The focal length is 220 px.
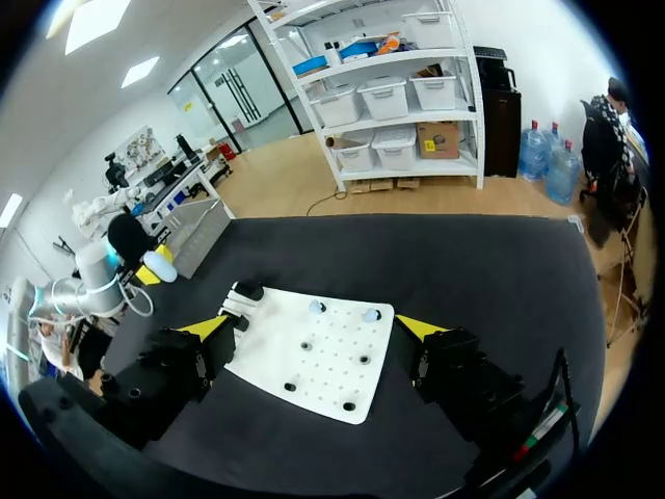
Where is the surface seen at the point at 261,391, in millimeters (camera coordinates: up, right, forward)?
(-207, -81, 248)

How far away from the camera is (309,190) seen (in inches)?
82.64

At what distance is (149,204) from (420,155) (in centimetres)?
243.6

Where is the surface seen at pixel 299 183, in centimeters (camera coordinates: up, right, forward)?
(62.6, -20.9, 226.5)

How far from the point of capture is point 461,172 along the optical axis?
127.0cm

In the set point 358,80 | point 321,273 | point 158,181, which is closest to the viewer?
point 321,273

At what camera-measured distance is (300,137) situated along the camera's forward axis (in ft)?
11.157

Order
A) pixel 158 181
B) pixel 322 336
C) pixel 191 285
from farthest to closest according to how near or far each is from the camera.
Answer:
pixel 158 181, pixel 191 285, pixel 322 336

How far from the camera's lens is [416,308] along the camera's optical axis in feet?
0.852

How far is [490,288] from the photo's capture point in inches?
8.89

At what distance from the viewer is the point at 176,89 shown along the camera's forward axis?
3197 mm

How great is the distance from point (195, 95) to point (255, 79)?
157.8cm

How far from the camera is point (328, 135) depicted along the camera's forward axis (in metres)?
1.465

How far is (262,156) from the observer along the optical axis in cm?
345.9

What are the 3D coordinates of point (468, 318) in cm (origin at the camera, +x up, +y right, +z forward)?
(-9.5, 18.6, 21.8)

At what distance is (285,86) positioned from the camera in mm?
2896

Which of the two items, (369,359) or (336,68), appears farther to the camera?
(336,68)

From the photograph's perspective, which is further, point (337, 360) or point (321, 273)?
point (321, 273)

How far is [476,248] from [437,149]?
1424 mm

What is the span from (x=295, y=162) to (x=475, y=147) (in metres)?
2.100

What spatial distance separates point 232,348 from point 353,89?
59.63 inches

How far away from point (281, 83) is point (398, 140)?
8.832 feet

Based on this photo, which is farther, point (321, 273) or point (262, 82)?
point (262, 82)
